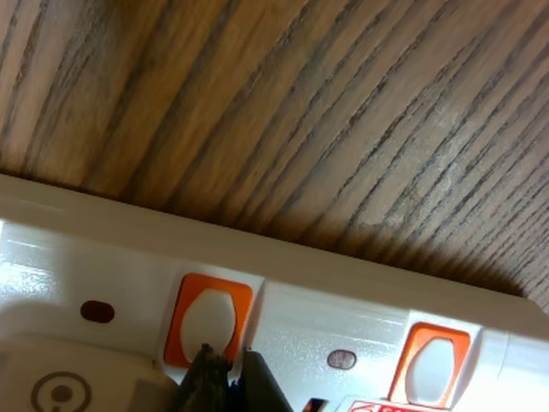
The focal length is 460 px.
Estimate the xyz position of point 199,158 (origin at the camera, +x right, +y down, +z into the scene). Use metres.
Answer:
(-0.017, -0.011, 0.103)

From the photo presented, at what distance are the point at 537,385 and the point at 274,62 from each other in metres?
0.100

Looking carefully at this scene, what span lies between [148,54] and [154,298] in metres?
0.050

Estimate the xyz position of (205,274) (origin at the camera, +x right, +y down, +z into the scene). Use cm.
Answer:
(-1.5, 1.4, 9.6)

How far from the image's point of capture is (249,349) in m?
0.102

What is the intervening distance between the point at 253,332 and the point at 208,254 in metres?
0.020

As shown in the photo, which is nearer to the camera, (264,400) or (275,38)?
(264,400)

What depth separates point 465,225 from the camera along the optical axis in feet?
0.395

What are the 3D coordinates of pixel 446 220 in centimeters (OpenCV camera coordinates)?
(4.3, 0.4, 11.9)

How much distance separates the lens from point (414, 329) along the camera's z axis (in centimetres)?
10.8

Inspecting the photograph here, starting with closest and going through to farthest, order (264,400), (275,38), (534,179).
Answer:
(264,400)
(275,38)
(534,179)

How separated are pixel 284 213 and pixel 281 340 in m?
0.030

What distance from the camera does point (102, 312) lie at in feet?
0.304

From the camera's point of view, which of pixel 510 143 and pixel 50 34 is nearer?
pixel 50 34

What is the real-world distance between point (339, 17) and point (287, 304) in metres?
0.060

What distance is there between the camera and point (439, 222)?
0.119 metres

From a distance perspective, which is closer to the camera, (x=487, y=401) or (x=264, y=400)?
(x=264, y=400)

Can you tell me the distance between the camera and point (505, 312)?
12.0cm

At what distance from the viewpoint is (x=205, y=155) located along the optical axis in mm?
103

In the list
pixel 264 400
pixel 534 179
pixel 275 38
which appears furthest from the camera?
pixel 534 179

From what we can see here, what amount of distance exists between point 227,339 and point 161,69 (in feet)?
0.195

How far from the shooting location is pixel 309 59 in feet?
0.313

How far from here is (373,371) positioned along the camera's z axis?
10.9cm
